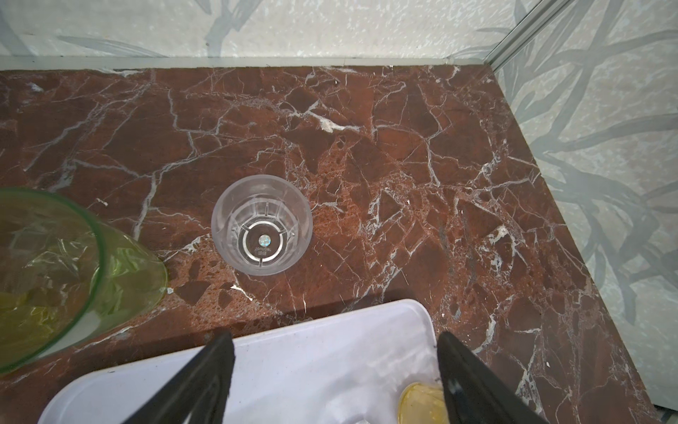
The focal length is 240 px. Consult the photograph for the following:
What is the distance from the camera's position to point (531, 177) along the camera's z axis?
1.573 feet

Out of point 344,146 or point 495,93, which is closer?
point 344,146

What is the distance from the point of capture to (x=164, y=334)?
0.769 ft

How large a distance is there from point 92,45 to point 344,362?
0.47 m

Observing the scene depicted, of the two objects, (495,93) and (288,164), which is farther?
(495,93)

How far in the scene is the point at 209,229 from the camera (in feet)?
0.90

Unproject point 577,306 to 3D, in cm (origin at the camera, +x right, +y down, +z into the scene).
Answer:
(42.7, 15.9, 42.2)

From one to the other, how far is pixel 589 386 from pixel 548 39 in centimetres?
60.4

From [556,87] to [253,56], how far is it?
59.7 centimetres

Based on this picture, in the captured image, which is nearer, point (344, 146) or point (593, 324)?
point (344, 146)

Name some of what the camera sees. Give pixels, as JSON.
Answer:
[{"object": "short clear glass", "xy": [261, 225]}]

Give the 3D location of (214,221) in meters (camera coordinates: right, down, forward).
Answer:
(-0.100, 0.008, 0.194)

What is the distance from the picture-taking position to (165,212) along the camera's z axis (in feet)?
0.87

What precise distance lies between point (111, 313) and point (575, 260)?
670 millimetres

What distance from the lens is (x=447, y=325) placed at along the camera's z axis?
0.33 m

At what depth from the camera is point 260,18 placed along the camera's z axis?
13.04 inches

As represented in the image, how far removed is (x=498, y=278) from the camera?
1.258ft

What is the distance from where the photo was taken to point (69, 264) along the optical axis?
227mm
